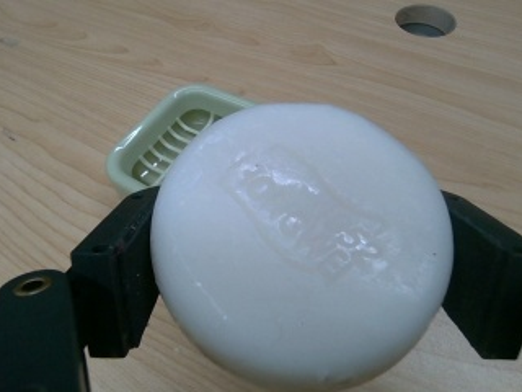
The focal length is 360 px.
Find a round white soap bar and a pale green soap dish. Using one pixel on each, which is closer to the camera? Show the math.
Round white soap bar: pixel (302, 240), depth ≈ 7.0 cm
Pale green soap dish: pixel (142, 157), depth ≈ 20.6 cm
Compare the depths: 7.0 < 20.6
Answer: round white soap bar
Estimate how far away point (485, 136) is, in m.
0.229
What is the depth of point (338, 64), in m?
0.276
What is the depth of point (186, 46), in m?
0.300
